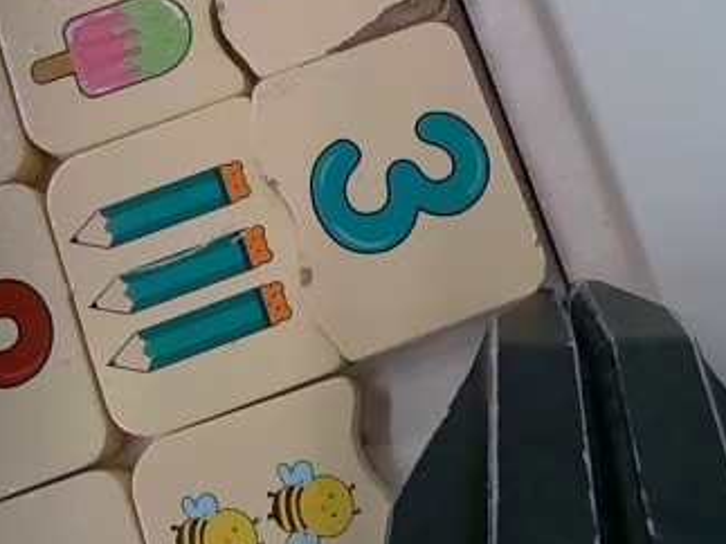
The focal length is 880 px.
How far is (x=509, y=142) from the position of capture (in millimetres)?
105

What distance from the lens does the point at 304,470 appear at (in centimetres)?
10.1

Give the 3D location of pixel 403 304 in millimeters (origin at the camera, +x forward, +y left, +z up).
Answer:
(101, -5, -4)

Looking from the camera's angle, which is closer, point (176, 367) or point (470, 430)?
point (470, 430)

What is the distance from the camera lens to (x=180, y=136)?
0.108 meters

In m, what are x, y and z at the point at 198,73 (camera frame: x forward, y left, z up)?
(0.109, 0.020, 0.024)

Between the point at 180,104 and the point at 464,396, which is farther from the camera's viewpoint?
the point at 180,104

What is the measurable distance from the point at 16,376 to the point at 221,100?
4.0 cm

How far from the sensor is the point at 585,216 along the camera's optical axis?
4.05 inches

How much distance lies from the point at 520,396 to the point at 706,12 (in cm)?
5.9

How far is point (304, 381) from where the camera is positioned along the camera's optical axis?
0.102 m

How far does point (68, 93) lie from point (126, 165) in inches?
0.47

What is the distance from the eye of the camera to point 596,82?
0.105 meters

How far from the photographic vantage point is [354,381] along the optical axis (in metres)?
0.103

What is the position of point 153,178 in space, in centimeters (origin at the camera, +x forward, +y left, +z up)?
(10.8, 2.5, 1.1)

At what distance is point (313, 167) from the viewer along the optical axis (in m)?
0.105

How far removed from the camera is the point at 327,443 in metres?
0.101

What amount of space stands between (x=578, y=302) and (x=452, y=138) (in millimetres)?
24

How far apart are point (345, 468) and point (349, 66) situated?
0.154 feet

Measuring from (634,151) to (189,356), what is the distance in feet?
0.191
